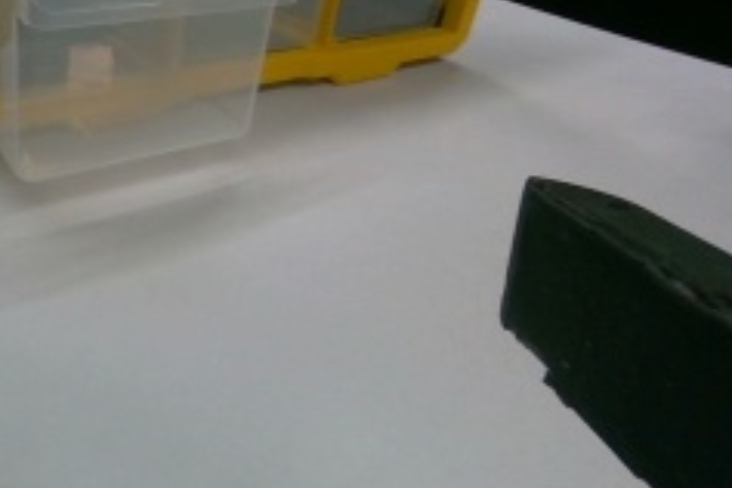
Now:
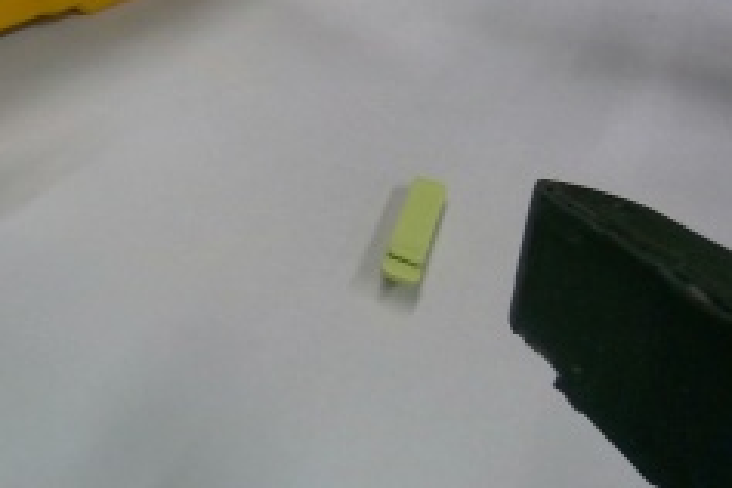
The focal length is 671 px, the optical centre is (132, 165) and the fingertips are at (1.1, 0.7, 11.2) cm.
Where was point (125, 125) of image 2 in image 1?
[375, 171]
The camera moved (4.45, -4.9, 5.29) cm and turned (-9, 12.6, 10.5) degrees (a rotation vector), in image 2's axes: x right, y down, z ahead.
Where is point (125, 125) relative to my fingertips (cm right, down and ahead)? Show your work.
Match in image 1: (375, 171)
Lens distortion: small
Corrected for the turn = (375, 171) rotated by (9, -12.6, -10.5) degrees = (209, 38)
Shift in y = 38 − 125 = -87 px
Pixels from centre = 38 − 165 = -127 px
Depth = (focal length × move down − pixels from centre × move ahead) ÷ shift = (671 × (-4.9) − (-127) × 5.29) ÷ (-87) = (-3287.9 − (-671.83)) ÷ (-87) = -2616.07 ÷ (-87) = 30.1 cm
Right of the camera = (x − centre x) × depth ÷ focal length = (125 − 132) × 30.1 ÷ 671 = -0.3 cm
Down from the camera = (y − centre y) × depth ÷ focal length = (125 − 165) × 30.1 ÷ 671 = -1.8 cm
Offset = (right, down, depth) − fingertips = (-0.3, -1.8, 30.1) − (1.1, 0.7, 11.2) = (-1.4, -2.5, 18.9) cm
If I closed now, would that point be between the fingertips? no
